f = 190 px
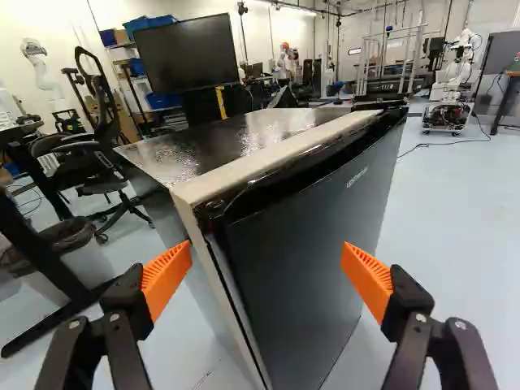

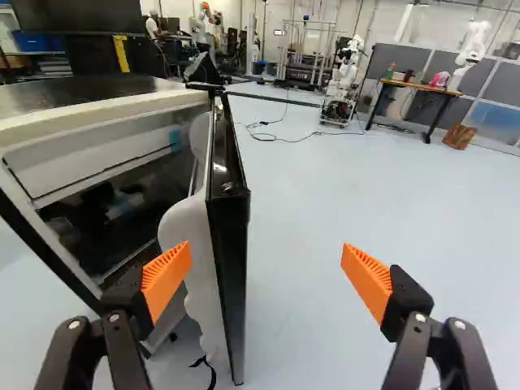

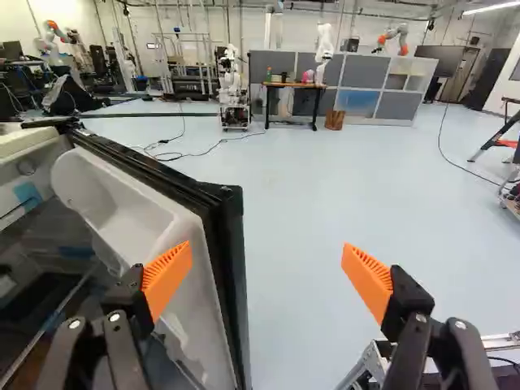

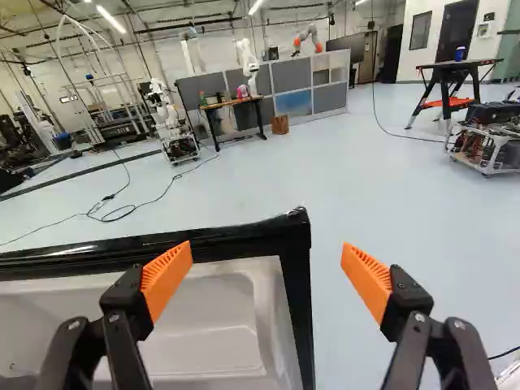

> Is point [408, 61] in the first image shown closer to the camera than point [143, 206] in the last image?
no
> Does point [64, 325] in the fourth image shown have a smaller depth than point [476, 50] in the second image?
yes
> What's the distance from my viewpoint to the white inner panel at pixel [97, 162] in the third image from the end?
40.2 cm
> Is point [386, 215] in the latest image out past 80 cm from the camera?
yes
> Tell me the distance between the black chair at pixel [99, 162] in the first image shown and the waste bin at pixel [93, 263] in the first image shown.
63.8 cm
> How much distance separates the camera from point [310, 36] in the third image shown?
637.2 cm
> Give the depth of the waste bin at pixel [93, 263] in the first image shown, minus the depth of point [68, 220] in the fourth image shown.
-105.8 cm
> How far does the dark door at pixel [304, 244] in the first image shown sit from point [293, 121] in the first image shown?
27.8 cm
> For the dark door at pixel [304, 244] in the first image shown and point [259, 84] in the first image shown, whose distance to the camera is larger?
point [259, 84] in the first image shown
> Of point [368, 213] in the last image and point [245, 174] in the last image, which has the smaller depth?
point [368, 213] in the last image
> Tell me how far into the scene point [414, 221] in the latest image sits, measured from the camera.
131.9 cm
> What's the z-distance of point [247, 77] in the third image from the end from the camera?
676.5 cm
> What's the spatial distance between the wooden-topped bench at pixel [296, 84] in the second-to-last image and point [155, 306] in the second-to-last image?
369.1 cm
